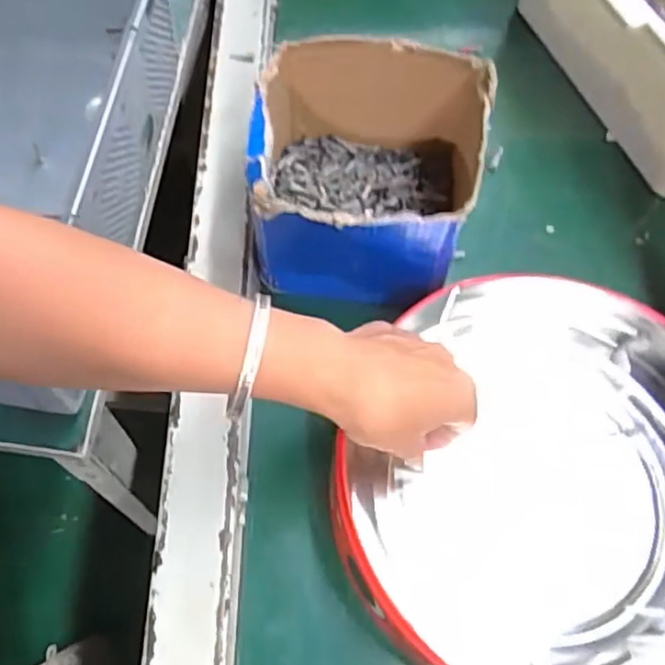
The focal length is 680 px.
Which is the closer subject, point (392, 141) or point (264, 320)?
point (264, 320)

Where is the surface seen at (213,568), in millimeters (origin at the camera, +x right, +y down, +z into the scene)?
(-75, 143, 406)

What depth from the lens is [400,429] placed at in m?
0.333

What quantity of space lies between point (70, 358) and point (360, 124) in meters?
0.321

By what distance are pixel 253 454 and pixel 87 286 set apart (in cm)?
22.5

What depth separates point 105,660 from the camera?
103.6 centimetres

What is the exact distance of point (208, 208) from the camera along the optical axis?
53.8 cm

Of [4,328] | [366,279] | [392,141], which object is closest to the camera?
[4,328]

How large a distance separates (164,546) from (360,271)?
0.214 meters

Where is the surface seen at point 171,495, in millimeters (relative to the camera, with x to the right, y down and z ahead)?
(-104, 104, 420)

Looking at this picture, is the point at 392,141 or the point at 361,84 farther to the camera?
the point at 392,141

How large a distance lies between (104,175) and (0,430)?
0.592 ft

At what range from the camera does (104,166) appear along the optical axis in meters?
0.423

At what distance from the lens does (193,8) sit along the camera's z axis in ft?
1.970

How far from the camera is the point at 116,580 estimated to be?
1088mm

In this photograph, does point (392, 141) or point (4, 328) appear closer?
point (4, 328)

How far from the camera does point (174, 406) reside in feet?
1.448

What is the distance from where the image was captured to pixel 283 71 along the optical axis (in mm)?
463

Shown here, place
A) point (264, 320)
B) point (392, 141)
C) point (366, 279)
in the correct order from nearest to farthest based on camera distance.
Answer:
1. point (264, 320)
2. point (366, 279)
3. point (392, 141)

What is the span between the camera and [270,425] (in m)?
0.457

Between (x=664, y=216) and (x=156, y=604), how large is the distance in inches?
18.28

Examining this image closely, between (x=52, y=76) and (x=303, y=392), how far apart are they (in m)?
0.462

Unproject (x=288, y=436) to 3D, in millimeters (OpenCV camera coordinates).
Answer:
(-33, 71, 457)
